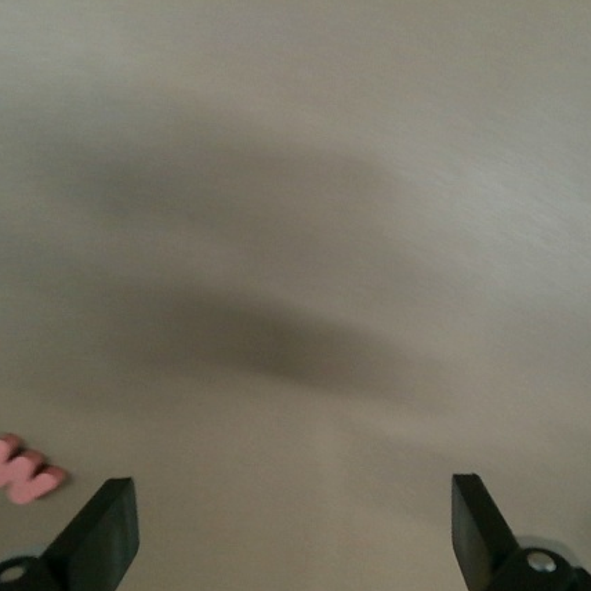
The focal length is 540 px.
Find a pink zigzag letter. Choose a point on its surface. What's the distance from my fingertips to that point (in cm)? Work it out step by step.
Where the fingertips would meet: pixel (295, 482), depth ≈ 16.4 cm
Pink zigzag letter: pixel (31, 479), depth ≈ 25.5 cm
Ahead = object depth - fingertip depth = 25.5 - 16.4 = 9.1 cm
Right of the fingertips ≈ -13.3 cm
Down from the fingertips ≈ 3.3 cm
Total distance = √(ahead² + right² + down²) = √(9.1² + (-13.3)² + 3.3²) = 16.4 cm
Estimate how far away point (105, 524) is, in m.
0.128
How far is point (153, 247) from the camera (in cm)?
23.8
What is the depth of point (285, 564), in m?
0.265
